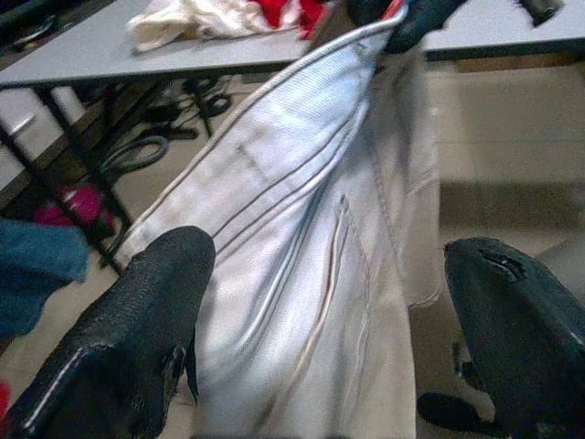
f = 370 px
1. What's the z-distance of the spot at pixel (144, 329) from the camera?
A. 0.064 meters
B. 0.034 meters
A
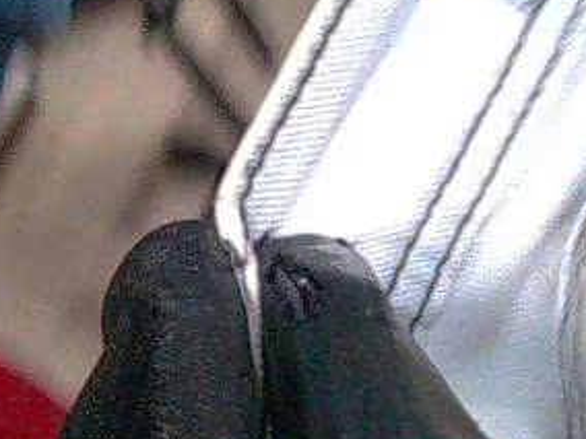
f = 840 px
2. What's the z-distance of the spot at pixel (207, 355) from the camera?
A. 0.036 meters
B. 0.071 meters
B
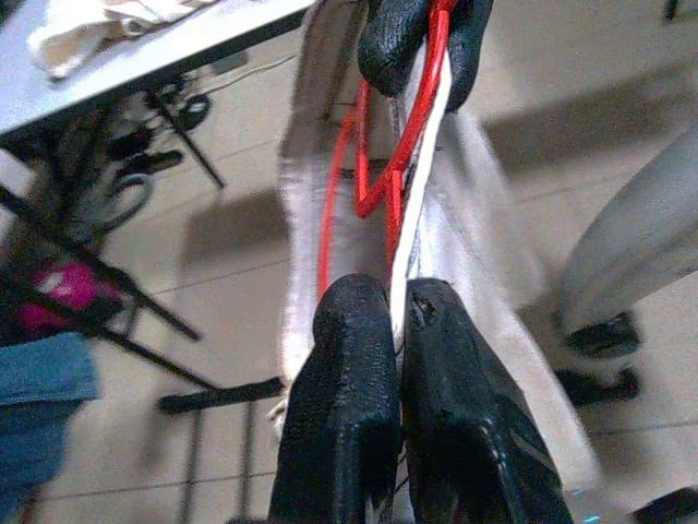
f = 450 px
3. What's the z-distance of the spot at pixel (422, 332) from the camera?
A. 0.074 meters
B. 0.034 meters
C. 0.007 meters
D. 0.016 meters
A
